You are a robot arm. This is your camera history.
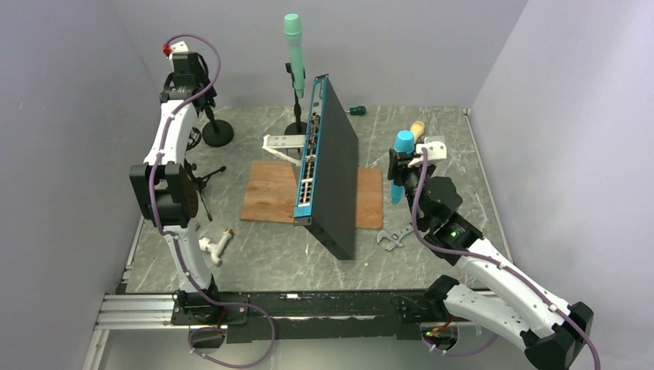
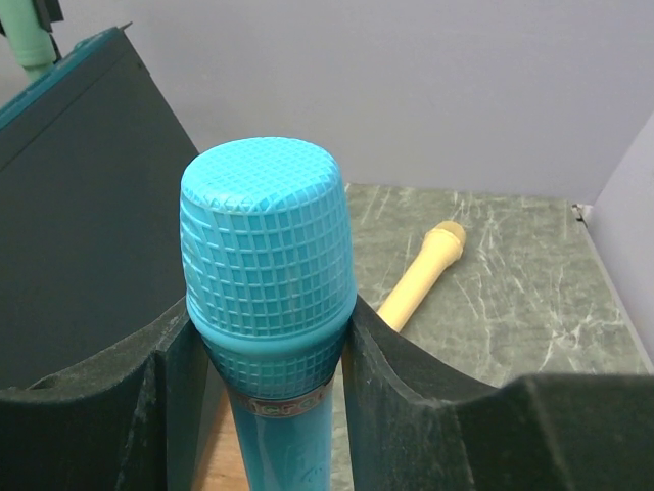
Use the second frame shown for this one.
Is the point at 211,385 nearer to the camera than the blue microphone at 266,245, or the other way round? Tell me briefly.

I'd say the blue microphone at 266,245.

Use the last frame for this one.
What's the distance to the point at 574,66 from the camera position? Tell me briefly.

About 54.5 cm.

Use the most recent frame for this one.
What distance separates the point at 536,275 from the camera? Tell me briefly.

The point at 536,275 sits about 58.0 cm away.

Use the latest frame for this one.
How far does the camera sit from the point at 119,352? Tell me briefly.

It's roughly 8.9 cm from the lens.

